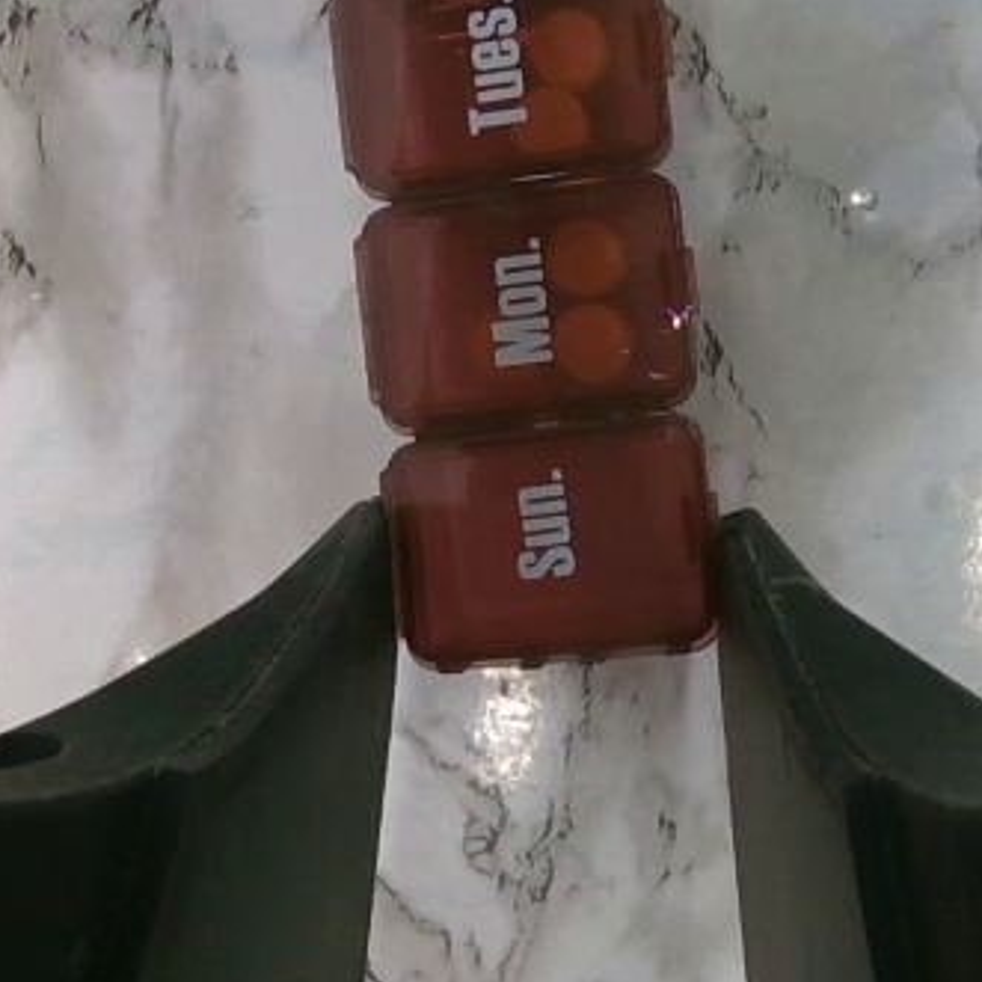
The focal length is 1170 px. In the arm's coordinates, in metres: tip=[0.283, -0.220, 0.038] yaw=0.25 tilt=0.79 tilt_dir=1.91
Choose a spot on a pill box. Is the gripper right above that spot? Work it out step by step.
Pill box: pixel (562, 541)
Where the gripper would land: (563, 537)
Error right in the picture ≈ 0.001 m
Error up in the picture ≈ 0.002 m
Picture right, in the arm's axes = (cos(yaw), sin(yaw)) = (cos(0.25), sin(0.25)) = (0.969, 0.247)
Picture up, in the arm's axes = (-sin(yaw), cos(yaw)) = (-0.247, 0.969)
Move = error right × picture right + error up × picture up = 0.001 × (0.969, 0.247) + 0.002 × (-0.247, 0.969) = (0.000, 0.002) m
Goal = tip + move = (0.283, -0.220) + (0.000, 0.002) = (0.283, -0.218) m
Length of the move = √(0.000² + 0.002²) = 0.002 m
Lined up (within 0.02 m)? 0.002 < 0.02, so yes
